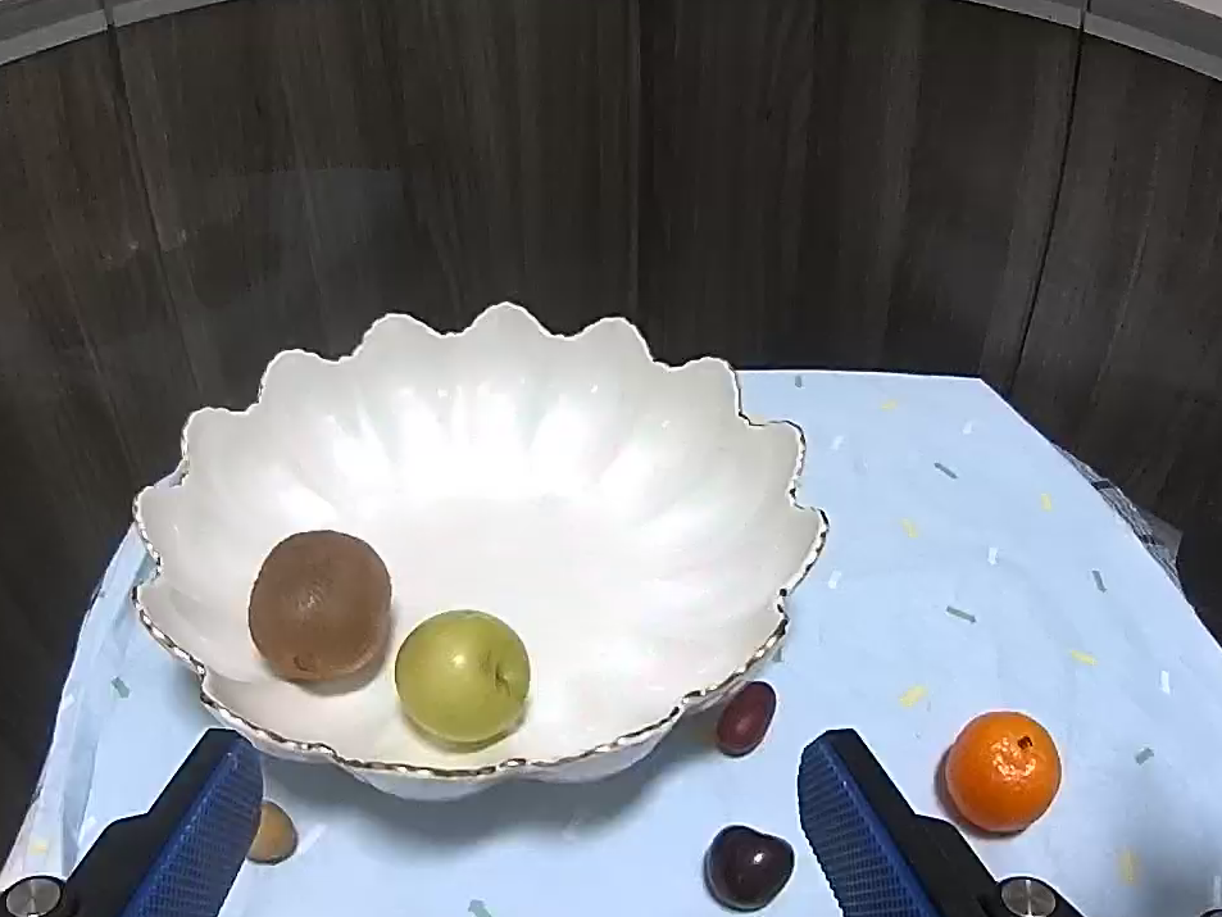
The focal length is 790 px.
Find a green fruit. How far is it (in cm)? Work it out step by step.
Pixel: (463, 671)
Edge pixels: (462, 611), (462, 745)
Span in the image = 745 - 611 = 134 px
Actual span ~ 4.7 cm
Depth = focal length * actual span / span in the image = 790 * 4.7 / 134 = 27.7 cm
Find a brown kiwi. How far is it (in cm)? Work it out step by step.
Pixel: (321, 589)
Edge pixels: (319, 531), (319, 680)
Span in the image = 680 - 531 = 149 px
Actual span ~ 5.7 cm
Depth = focal length * actual span / span in the image = 790 * 5.7 / 149 = 30.2 cm
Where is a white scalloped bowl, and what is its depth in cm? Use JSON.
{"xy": [599, 496], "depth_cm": 39.8}
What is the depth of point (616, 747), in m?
0.213
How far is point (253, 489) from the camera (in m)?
0.363
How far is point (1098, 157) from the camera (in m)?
0.359
